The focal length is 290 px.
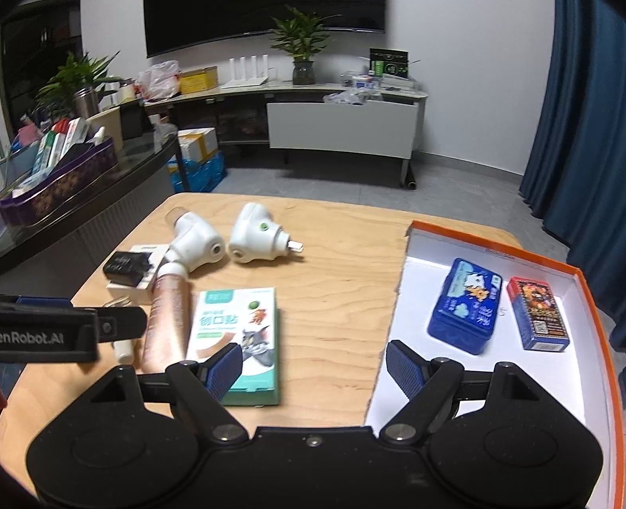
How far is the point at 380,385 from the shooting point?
21.2cm

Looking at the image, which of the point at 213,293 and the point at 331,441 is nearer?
the point at 331,441

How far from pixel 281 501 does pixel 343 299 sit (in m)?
0.25

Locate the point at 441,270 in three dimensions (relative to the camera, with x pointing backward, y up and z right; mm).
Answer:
(-308, -16, 143)

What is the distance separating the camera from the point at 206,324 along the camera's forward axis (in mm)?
219

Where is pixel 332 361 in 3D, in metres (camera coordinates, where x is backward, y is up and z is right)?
(-0.232, -0.087, 0.016)

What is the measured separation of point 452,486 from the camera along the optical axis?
0.04 m

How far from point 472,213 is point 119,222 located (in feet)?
4.27

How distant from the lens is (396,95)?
1.06 metres

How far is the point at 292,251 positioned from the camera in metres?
0.34

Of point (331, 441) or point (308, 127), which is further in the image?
point (308, 127)

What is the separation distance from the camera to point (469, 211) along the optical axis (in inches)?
47.29

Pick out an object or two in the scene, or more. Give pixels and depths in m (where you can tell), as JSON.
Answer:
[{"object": "blue tin", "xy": [467, 307], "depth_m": 0.227}, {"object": "orange-rimmed tray", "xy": [590, 299]}, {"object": "plaster box", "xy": [237, 335], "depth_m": 0.209}, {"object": "table", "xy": [336, 275], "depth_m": 0.311}]

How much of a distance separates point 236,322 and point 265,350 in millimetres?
36

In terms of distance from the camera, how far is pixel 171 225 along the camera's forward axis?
0.32 metres

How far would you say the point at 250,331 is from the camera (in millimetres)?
213

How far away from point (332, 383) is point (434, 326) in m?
0.10

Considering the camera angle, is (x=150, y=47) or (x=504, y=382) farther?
(x=150, y=47)
